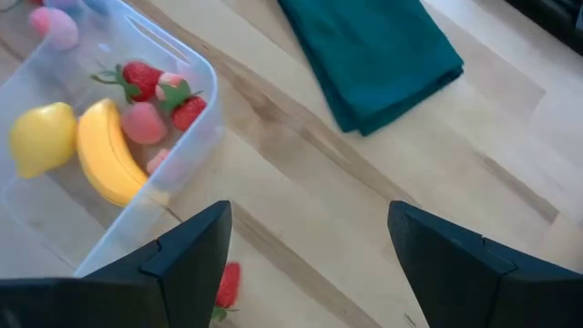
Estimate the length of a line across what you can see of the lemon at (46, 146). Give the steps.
True size ≈ 4.6 cm
Endpoints: (34, 109), (53, 168)
Apparent size = sqrt((53 - 34)^2 + (168 - 109)^2) = 62 px
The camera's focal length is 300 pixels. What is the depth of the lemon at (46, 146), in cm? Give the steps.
Distance = focal length * true size / apparent size = 300 * 4.6 / 62 = 22.3 cm
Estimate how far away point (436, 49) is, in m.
0.264
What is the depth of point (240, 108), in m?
0.268
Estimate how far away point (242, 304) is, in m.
0.242
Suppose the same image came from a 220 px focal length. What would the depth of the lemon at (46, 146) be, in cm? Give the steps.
Distance = focal length * true size / apparent size = 220 * 4.6 / 62 = 16.3 cm
